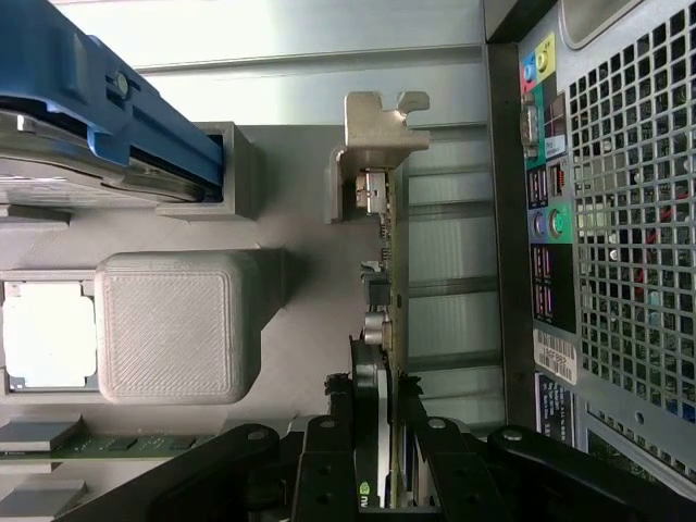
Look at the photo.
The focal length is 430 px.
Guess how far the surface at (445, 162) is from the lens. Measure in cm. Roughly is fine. It's about 22 cm away.
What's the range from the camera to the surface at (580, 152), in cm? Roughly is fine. Roughly 16 cm.
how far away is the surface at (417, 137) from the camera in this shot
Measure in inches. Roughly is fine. Its depth is about 4 in.
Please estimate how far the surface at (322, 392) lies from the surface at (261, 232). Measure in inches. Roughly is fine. Roughly 3 in.
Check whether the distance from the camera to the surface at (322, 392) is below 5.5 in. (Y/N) N
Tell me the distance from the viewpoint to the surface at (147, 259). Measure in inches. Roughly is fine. Around 3 in.
